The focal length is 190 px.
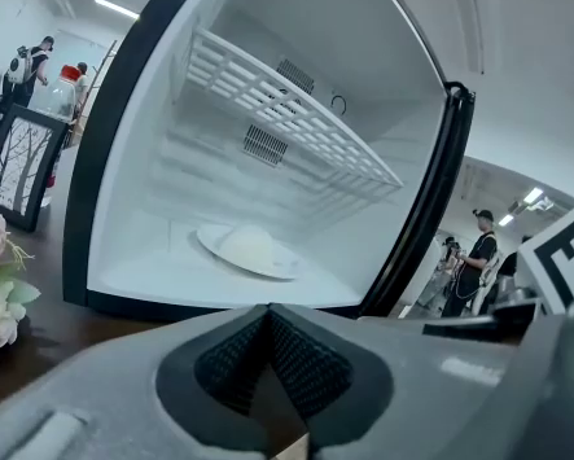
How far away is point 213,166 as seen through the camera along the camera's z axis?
1.035ft

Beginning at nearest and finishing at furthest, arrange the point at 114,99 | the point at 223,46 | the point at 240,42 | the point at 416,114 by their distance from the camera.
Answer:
the point at 114,99, the point at 223,46, the point at 240,42, the point at 416,114

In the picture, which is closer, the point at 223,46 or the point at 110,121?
the point at 110,121

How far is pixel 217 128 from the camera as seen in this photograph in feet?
0.960

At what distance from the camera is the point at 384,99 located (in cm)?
33.9

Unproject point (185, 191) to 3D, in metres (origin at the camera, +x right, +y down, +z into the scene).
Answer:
(-0.174, -0.065, 0.306)

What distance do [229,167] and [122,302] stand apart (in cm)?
27.1

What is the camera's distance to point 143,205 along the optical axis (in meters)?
0.257

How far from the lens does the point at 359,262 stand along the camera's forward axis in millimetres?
350

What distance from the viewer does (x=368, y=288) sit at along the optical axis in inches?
13.12

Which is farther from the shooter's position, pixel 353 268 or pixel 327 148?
pixel 353 268

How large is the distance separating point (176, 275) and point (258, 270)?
0.098 metres

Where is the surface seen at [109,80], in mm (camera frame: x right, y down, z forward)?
(-106, -87, 70)

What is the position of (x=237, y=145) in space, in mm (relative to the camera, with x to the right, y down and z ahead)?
(-88, -151, 323)

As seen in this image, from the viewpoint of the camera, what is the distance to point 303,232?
1.543 feet

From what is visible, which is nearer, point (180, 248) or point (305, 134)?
point (180, 248)

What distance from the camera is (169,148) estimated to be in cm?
26.5

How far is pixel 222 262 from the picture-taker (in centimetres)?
24.1

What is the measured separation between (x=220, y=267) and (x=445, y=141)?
1.344 ft

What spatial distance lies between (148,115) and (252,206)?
27.7cm

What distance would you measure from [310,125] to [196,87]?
185 mm

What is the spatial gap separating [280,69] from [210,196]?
10.87 inches

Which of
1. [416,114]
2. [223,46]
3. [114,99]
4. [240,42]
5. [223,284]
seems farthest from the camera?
[416,114]
